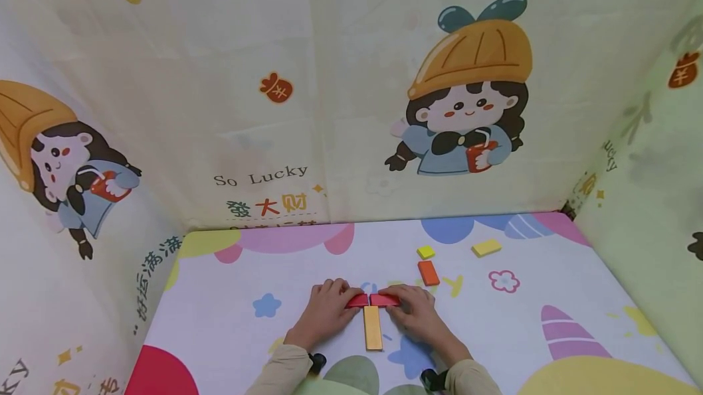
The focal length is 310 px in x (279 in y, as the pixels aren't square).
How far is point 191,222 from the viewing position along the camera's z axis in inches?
31.56

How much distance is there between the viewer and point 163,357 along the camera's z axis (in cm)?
57.1

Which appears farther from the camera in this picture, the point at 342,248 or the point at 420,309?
the point at 342,248

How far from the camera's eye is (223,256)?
2.400ft

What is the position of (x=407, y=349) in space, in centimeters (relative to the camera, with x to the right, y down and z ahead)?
(10.5, 32.1, 58.9)

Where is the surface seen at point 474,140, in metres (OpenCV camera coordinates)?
(0.255, -0.132, 0.667)

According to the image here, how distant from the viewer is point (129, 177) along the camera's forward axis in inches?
26.01

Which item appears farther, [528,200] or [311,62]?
[528,200]

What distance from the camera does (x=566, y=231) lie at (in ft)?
2.550

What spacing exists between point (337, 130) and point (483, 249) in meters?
0.453

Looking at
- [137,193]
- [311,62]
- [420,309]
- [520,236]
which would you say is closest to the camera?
[311,62]

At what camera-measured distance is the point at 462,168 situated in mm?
714

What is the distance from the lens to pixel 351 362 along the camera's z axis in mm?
571

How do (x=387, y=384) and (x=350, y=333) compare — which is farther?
(x=350, y=333)

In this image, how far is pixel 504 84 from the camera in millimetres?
589

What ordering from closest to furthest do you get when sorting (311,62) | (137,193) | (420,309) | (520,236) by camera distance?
1. (311,62)
2. (420,309)
3. (137,193)
4. (520,236)

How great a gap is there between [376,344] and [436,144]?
0.460 metres

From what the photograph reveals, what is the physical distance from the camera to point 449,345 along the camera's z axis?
0.527 meters

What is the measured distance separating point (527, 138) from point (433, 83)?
0.851 feet

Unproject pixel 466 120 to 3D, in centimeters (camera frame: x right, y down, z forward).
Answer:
(22.4, -17.0, 62.8)

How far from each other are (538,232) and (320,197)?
21.04 inches

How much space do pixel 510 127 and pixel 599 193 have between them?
0.266m

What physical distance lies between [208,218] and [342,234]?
354mm
